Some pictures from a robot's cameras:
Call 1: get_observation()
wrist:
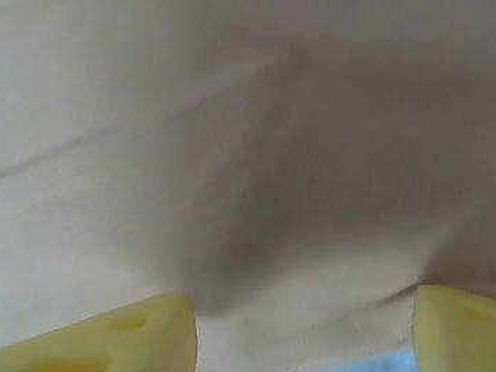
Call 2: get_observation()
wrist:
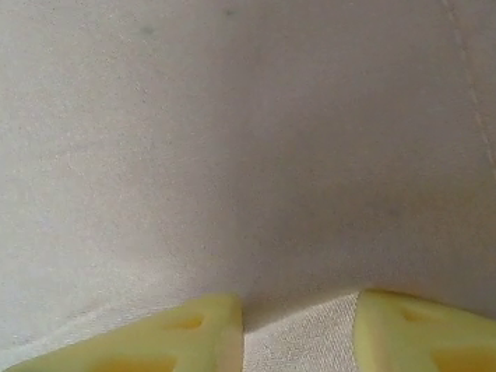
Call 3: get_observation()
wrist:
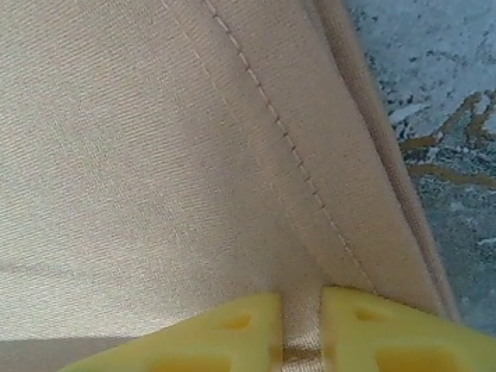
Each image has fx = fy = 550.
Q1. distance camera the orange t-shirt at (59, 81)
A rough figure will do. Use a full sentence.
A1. The photo places the orange t-shirt at (59, 81) at a depth of 8 cm.

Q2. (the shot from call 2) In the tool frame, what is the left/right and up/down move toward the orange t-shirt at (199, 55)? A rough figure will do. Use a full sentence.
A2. The lateral and vertical move bringing the gripper in line with the orange t-shirt at (199, 55) is 2 cm left and 4 cm up.

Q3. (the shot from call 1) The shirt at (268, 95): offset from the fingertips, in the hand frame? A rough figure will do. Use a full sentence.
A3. In the tool frame, the shirt at (268, 95) is offset from the fingertips by 1 cm left, 4 cm up and 1 cm forward.

